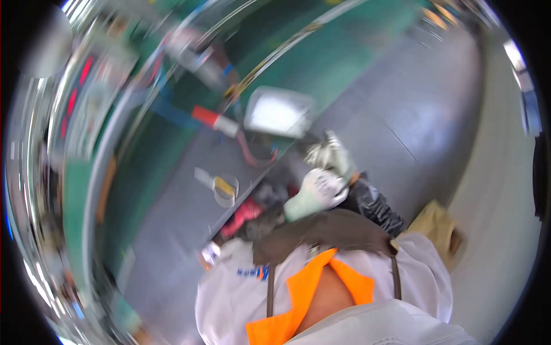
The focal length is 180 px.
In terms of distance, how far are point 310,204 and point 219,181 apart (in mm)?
441

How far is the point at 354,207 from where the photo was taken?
1.217 feet

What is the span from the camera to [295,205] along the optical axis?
371 millimetres

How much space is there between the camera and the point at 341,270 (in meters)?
0.189

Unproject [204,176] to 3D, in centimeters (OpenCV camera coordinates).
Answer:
(-29.8, 0.5, 68.4)

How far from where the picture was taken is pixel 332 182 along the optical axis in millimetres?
342

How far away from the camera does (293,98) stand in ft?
1.967

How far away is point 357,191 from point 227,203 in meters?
0.495

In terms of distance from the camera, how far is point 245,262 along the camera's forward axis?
25.5 centimetres

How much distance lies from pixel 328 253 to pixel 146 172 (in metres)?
0.900

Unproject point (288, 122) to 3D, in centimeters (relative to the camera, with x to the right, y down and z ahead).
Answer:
(4.0, -18.9, 61.4)

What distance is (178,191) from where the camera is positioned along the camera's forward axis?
69.0 cm

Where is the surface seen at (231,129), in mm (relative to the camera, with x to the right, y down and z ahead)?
(-168, -172, 629)

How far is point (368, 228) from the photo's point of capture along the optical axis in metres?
0.227

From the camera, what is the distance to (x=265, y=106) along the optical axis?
0.627 meters

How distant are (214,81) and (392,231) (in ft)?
2.180
